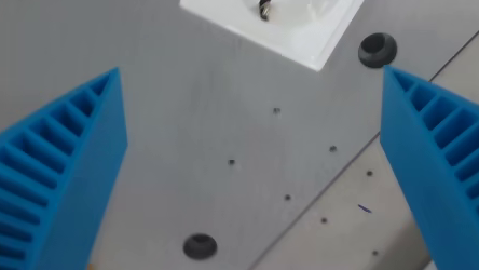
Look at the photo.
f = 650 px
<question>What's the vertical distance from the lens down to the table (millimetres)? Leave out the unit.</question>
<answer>275</answer>
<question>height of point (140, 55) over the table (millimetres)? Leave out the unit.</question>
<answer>0</answer>
